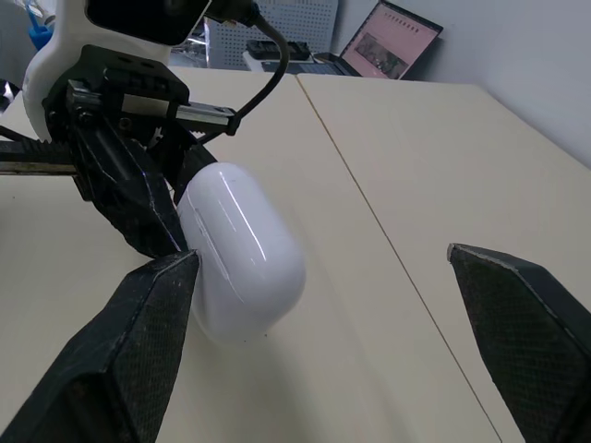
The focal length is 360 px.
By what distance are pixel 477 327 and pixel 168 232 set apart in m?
0.084

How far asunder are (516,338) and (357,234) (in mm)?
283

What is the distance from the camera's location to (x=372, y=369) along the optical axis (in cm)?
25.4

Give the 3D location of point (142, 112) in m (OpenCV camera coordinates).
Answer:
(-0.062, -0.045, 0.145)

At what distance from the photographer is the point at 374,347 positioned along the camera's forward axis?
0.874ft

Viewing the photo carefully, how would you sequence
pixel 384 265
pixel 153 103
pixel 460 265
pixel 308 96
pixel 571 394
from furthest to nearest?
pixel 308 96
pixel 384 265
pixel 153 103
pixel 460 265
pixel 571 394

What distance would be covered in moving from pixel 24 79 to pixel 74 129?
0.133 ft

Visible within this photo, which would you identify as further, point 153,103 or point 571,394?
point 153,103

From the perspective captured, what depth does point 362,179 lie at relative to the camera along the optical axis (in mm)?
427

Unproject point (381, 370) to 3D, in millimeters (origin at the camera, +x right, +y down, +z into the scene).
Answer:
(60, 104, 254)

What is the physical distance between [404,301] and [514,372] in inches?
9.31

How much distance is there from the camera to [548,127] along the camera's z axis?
624 mm

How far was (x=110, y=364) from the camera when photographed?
56 mm

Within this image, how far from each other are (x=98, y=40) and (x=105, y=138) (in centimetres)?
4.4

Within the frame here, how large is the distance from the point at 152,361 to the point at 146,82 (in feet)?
0.365

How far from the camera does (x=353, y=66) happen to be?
3.373 feet

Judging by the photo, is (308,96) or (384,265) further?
(308,96)

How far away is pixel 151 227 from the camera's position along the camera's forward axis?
103 mm

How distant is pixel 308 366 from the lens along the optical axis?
24.8cm

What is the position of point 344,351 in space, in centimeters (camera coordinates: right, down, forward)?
(3.5, 9.3, 26.1)

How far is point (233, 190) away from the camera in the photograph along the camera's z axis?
0.356 ft

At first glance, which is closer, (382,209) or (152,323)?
(152,323)

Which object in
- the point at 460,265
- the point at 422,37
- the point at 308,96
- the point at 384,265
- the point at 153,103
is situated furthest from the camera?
the point at 422,37
